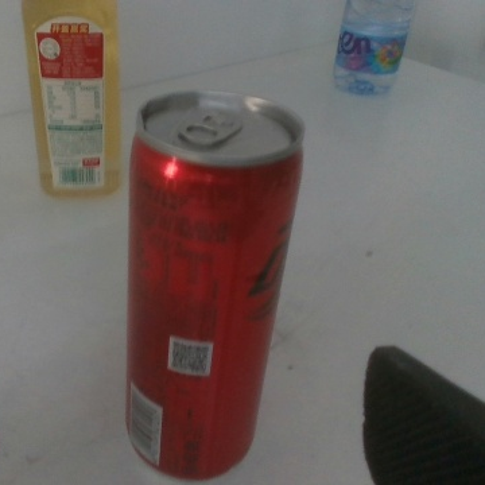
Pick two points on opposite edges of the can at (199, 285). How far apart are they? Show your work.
Physical size ≈ 5.2 cm
Opposite edges: (128, 279), (279, 292)
Size in pixels = √((279 - 128)² + (292 - 279)²) = 152 px
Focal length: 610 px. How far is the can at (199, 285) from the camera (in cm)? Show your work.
Depth = focal length × physical size / size in pixels = 610 × 5.2 / 152 = 20.9 cm
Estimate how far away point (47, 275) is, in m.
0.380
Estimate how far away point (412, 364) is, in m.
0.106
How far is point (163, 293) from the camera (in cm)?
20.3
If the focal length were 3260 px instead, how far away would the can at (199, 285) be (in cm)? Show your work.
Depth = focal length × physical size / size in pixels = 3260 × 5.2 / 152 = 111.5 cm
